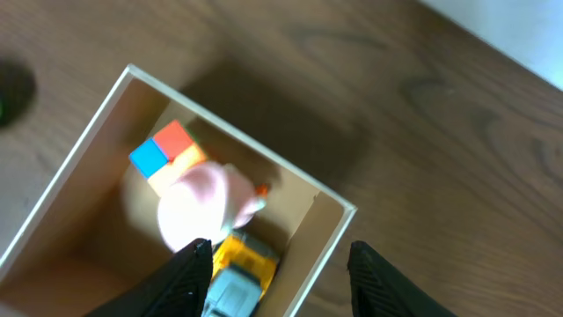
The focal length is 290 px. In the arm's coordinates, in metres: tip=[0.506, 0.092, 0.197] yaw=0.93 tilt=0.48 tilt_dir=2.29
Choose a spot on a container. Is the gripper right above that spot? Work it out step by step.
Container: pixel (71, 163)
Where the gripper would land: (258, 199)
Gap right in the image ≈ -0.125 m
Gap up in the image ≈ 0.034 m
Image right, in the arm's axes = (cos(yaw), sin(yaw)) = (cos(0.93), sin(0.93)) = (0.598, 0.802)
Image up, in the arm's axes = (-sin(yaw), cos(yaw)) = (-0.802, 0.598)
Move = gap right * image right + gap up * image up = -0.125 * (0.598, 0.802) + 0.034 * (-0.802, 0.598) = (-0.102, -0.080) m
Goal = tip + move = (0.506, 0.092) + (-0.102, -0.080) = (0.404, 0.012) m
Distance to move = sqrt((-0.102)^2 + (-0.080)^2) = 0.130 m
Lined up (within 0.02 m)? 0.130 >= 0.02, so no
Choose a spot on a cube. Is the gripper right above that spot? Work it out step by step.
Cube: pixel (159, 155)
Where the gripper would land: (258, 199)
Gap right in the image ≈ -0.081 m
Gap up in the image ≈ 0.042 m
Image right, in the arm's axes = (cos(yaw), sin(yaw)) = (cos(0.93), sin(0.93)) = (0.598, 0.802)
Image up, in the arm's axes = (-sin(yaw), cos(yaw)) = (-0.802, 0.598)
Move = gap right * image right + gap up * image up = -0.081 * (0.598, 0.802) + 0.042 * (-0.802, 0.598) = (-0.082, -0.040) m
Goal = tip + move = (0.506, 0.092) + (-0.082, -0.040) = (0.424, 0.052) m
Distance to move = sqrt((-0.082)^2 + (-0.040)^2) = 0.091 m
Lined up (within 0.02 m)? 0.091 >= 0.02, so no
